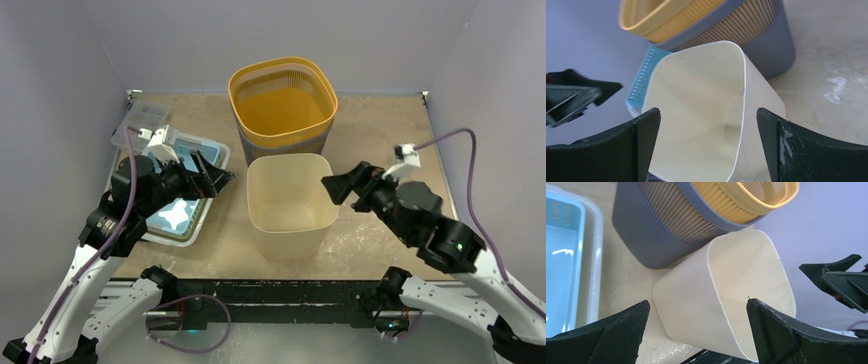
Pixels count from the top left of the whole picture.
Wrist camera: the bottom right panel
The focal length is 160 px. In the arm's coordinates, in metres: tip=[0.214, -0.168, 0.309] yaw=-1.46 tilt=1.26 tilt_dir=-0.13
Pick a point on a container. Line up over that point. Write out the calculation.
Container: at (698, 295)
Where the gripper would land: (625, 321)
Error right in the picture ≈ 0.051 m
Error up in the picture ≈ 0.027 m
Picture right, in the arm's axes = (cos(yaw), sin(yaw)) = (cos(-1.46), sin(-1.46)) = (0.111, -0.994)
Picture up, in the arm's axes = (-sin(yaw), cos(yaw)) = (0.994, 0.111)
Move = error right · picture right + error up · picture up = 0.051 · (0.111, -0.994) + 0.027 · (0.994, 0.111) = (0.032, -0.048) m
Target = tip + move = (0.214, -0.168) + (0.032, -0.048) = (0.246, -0.216) m
Distance to move = √(0.032² + (-0.048)²) = 0.058 m
Lined up to begin with (within 0.02 m)? 0.058 ≥ 0.02, so no
